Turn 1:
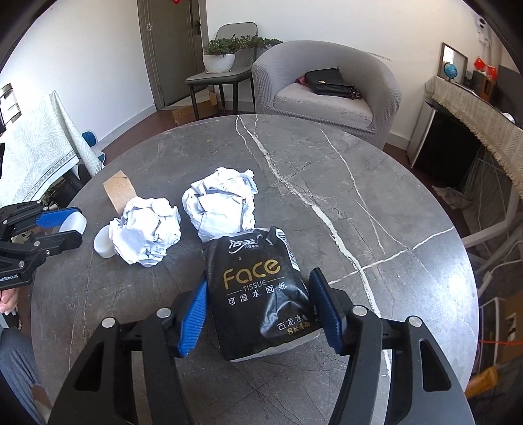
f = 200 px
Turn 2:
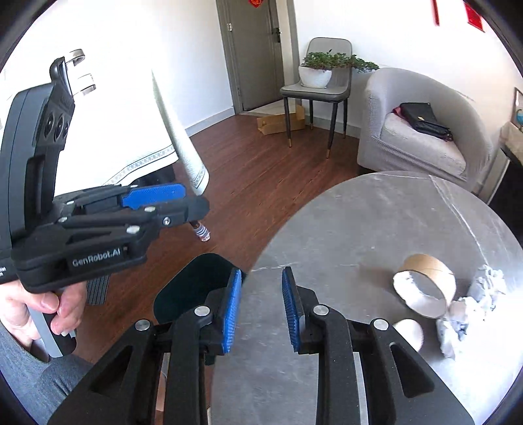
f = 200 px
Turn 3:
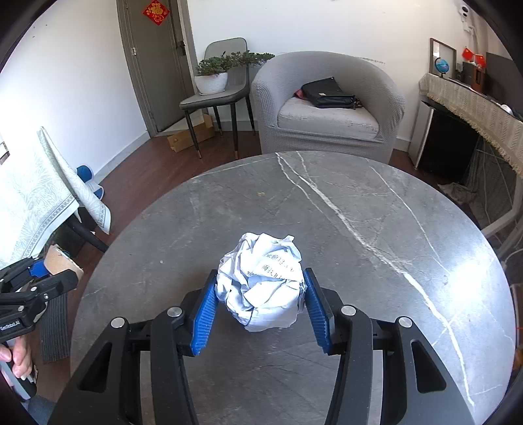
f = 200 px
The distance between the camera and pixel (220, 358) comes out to 109mm.
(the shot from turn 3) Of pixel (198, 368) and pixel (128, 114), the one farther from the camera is pixel (128, 114).
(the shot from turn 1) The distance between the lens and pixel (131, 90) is 1439mm.
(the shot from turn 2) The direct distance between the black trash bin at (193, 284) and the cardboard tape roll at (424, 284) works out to 499mm.
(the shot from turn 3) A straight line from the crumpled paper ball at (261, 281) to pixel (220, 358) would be 67mm long.
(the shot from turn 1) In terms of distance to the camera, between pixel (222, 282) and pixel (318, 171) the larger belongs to pixel (318, 171).
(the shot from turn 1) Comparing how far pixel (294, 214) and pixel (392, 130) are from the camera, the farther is pixel (392, 130).
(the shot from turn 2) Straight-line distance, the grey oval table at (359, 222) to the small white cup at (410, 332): 120mm.
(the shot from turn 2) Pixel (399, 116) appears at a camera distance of 854mm.
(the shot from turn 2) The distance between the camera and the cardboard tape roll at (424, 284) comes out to 130mm.
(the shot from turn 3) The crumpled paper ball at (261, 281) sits 98mm from the camera.
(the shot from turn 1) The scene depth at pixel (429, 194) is 175mm.
